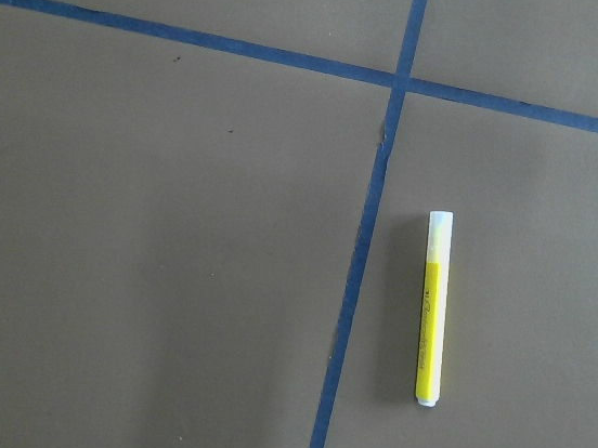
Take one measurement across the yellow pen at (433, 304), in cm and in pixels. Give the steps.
True span ≈ 13.3 cm
Edges: (426, 405), (441, 212)
Apparent span = √((441 - 426)² + (405 - 212)²) = 194 px
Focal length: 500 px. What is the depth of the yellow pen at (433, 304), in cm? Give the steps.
Depth = focal length · true span / apparent span = 500 · 13.3 / 194 = 34.3 cm
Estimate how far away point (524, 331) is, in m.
0.353
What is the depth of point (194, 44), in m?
0.361
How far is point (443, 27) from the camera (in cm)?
35.8
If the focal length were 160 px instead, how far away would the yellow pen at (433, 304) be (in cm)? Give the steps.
Depth = focal length · true span / apparent span = 160 · 13.3 / 194 = 11.0 cm
